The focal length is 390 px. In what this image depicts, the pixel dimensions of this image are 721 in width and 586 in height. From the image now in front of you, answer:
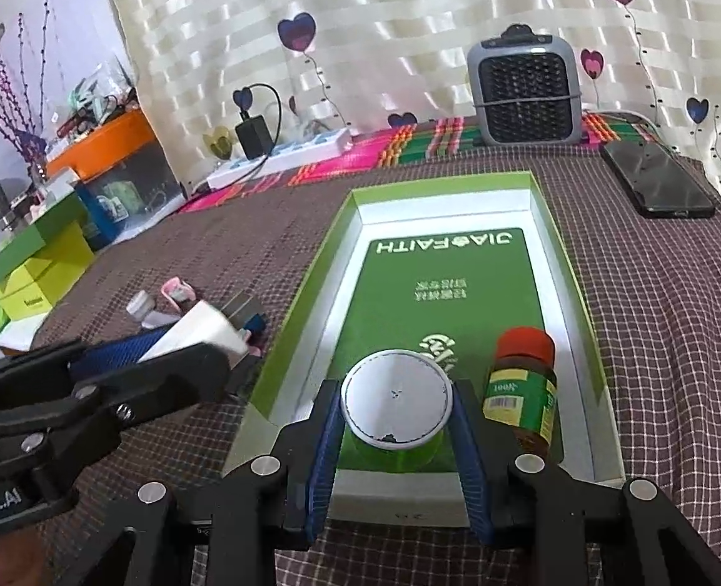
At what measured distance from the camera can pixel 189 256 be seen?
16.34 inches

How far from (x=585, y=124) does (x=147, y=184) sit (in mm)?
765

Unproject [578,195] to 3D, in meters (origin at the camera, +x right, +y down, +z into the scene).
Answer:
(0.183, -0.084, 0.282)

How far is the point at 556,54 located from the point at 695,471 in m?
0.373

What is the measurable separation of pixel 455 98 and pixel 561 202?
34.1 cm

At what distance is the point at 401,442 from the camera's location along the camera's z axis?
10.2 cm

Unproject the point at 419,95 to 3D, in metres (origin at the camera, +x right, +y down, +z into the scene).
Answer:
(0.088, -0.309, 0.543)

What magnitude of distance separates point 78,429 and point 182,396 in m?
0.039

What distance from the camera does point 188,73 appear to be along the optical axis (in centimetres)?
59.1

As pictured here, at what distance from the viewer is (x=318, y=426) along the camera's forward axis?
0.094 metres

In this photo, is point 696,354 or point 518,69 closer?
point 696,354

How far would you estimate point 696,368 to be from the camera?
126 mm

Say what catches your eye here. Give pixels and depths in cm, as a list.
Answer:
- white lid (397, 398): 11.0 cm
- red-capped bottle (522, 388): 12.9 cm

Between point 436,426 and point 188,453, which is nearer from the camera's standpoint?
point 436,426

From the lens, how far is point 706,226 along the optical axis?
0.656ft

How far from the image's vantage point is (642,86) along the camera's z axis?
38.8 centimetres

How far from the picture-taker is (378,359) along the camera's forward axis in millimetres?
119

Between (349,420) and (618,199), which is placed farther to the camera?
(618,199)
